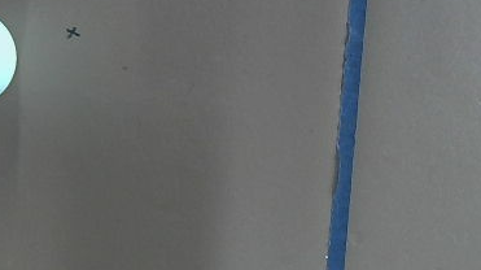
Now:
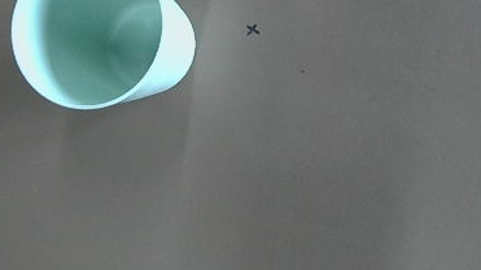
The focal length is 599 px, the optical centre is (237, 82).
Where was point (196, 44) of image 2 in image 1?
[17, 52]
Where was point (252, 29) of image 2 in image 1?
[72, 32]
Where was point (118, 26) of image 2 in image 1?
out of view
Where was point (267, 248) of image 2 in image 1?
[110, 240]
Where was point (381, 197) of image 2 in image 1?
[209, 177]
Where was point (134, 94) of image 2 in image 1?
out of view
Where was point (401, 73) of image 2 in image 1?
[215, 60]
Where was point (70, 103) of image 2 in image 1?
out of view
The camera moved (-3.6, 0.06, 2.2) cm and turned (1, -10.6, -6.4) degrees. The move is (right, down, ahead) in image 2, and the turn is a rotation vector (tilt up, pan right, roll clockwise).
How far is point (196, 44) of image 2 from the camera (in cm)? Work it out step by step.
Same point in image 1: (17, 52)
Lens distortion: small
Corrected for the turn = (17, 52) rotated by (-1, 10.6, 6.4) degrees = (140, 47)
Parallax in x = 140 - 196 = -56 px
Pixels from centre = 140 - 237 = -97 px
Depth = (focal length * move right - pixels from centre * move ahead) / parallax = (599 * (-3.6) - (-97) * 2.2) / (-56) = (-2156.4 - (-213.4)) / (-56) = -1943 / (-56) = 34.7 cm
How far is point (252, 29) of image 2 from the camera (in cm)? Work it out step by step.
Same point in image 1: (72, 32)
Lens distortion: small
Corrected for the turn = (72, 32) rotated by (-1, 10.6, 6.4) degrees = (192, 33)
Parallax in x = 192 - 252 = -60 px
Pixels from centre = 192 - 237 = -45 px
Depth = (focal length * move right - pixels from centre * move ahead) / parallax = (599 * (-3.6) - (-45) * 2.2) / (-60) = (-2156.4 - (-99)) / (-60) = -2057.4 / (-60) = 34.3 cm
